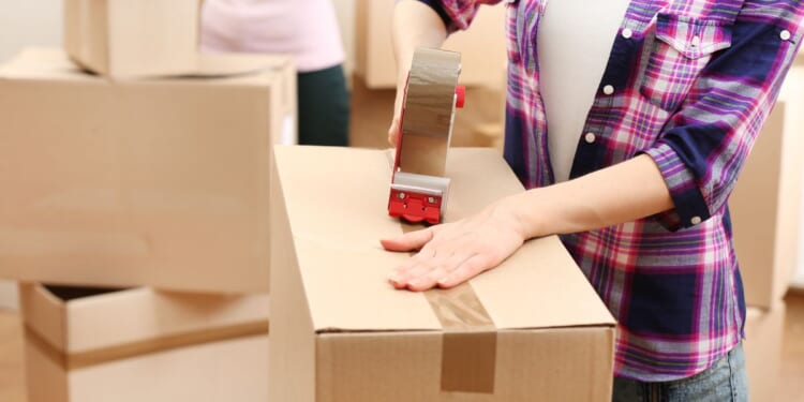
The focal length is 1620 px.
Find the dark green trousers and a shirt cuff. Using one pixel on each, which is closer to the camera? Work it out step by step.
Dark green trousers: pixel (324, 107), depth ≈ 301.0 cm
Shirt cuff: pixel (679, 190), depth ≈ 163.8 cm
Depths: 163.8 < 301.0
Closer to the camera: shirt cuff
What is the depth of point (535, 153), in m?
1.830
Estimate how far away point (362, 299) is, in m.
1.494
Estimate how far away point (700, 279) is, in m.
1.759
